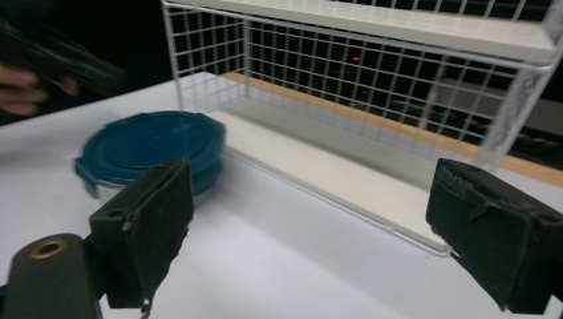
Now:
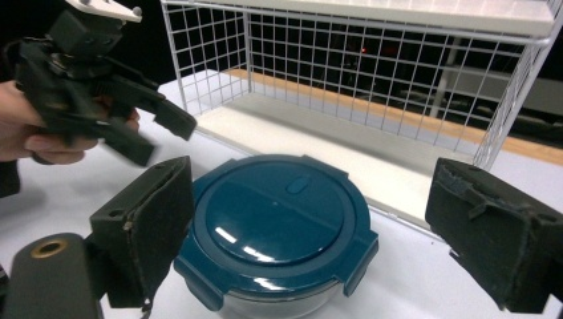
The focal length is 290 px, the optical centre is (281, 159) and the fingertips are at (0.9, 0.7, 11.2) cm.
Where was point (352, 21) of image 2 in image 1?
[353, 35]
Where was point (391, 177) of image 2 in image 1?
[386, 189]
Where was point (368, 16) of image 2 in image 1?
[369, 32]
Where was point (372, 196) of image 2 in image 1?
[368, 207]
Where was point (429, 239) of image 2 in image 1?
[424, 253]
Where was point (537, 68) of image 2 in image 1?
[538, 92]
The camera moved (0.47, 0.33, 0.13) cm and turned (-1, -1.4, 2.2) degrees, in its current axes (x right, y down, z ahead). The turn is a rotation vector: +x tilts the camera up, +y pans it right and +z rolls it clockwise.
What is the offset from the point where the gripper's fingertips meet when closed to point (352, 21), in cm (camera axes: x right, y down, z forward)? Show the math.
Same point in image 1: (353, 35)
Lens distortion: small
Without the rotation = (353, 35) rotated by (1, 1.4, -2.2) degrees = (356, 25)
Disparity in x = 356 - 352 = 4 px, too small to triangulate
Depth ≈ 24.7 cm
Right of the camera = (x - centre x) × depth / focal length = (352 - 281) × 24.7 / 290 = 6.0 cm
Down from the camera = (y - centre y) × depth / focal length = (21 - 159) × 24.7 / 290 = -11.8 cm
From the fingertips = (right, down, depth) - fingertips = (6.0, -11.8, 24.7) - (0.9, 0.7, 11.2) = (5.1, -12.5, 13.5) cm
Would closing now pinch that exact spot? no
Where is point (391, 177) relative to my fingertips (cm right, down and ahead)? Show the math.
Same point in image 1: (386, 189)
Lens distortion: small
Without the rotation = (386, 189) rotated by (1, 1.4, -2.2) degrees = (395, 180)
Disparity in x = 395 - 391 = 4 px, too small to triangulate
Depth ≈ 34.5 cm
Right of the camera = (x - centre x) × depth / focal length = (391 - 281) × 34.5 / 290 = 13.1 cm
Down from the camera = (y - centre y) × depth / focal length = (177 - 159) × 34.5 / 290 = 2.1 cm
From the fingertips = (right, down, depth) - fingertips = (13.1, 2.1, 34.5) - (0.9, 0.7, 11.2) = (12.2, 1.4, 23.3) cm
Would closing now pinch that exact spot? no
